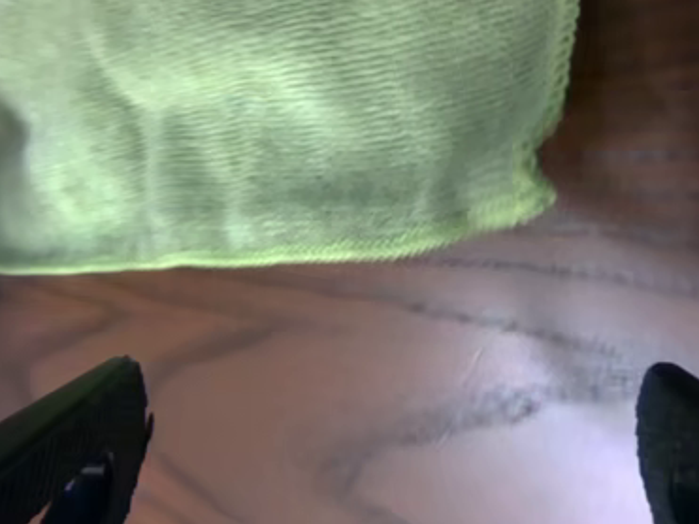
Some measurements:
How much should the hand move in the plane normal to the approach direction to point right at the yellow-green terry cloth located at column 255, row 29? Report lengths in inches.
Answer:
left by 1.4 in, up by 1.6 in
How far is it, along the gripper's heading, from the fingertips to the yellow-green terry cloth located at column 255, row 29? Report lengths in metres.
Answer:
0.094 m
